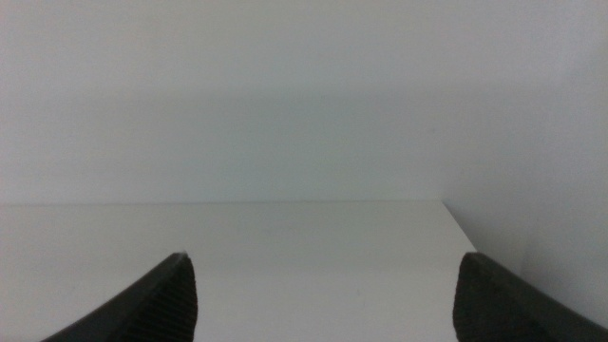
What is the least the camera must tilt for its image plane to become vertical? 21 deg.
